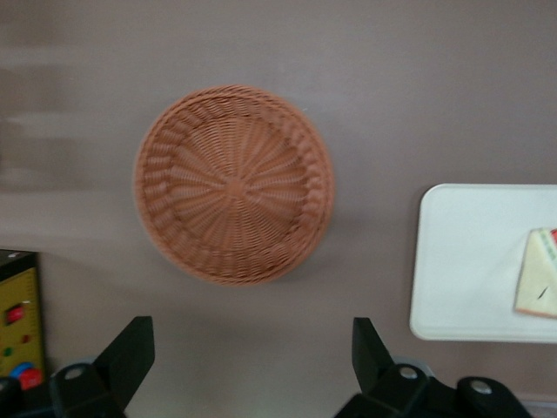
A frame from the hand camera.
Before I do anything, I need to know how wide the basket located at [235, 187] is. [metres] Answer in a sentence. I'd put it at 0.290 m.
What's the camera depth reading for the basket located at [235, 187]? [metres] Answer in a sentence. The camera is 0.532 m from the basket located at [235, 187].
